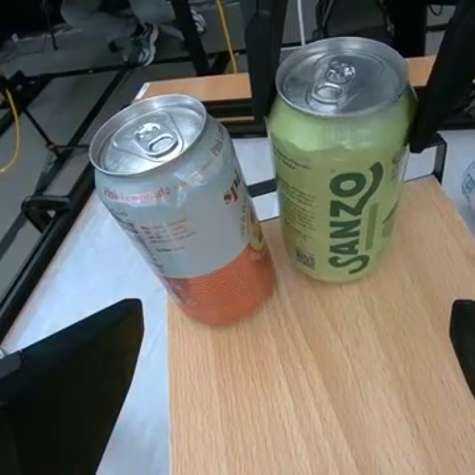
Compared to 0.048 metres, is the green SANZO can at (337, 158) wider? Yes or no?
=> Yes.
Does a 0.086 metres opening suffice to grasp the silver-and-orange can at (186, 213) across its width? Yes or no?
=> Yes.
What's your best estimate of how long the green SANZO can at (337, 158) is?
=> Around 0.130 metres.
What size is the silver-and-orange can at (186, 213) along its longest edge?
=> Around 0.128 metres.
Do you think the silver-and-orange can at (186, 213) or the shelf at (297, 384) is closer to the camera?
=> The silver-and-orange can.
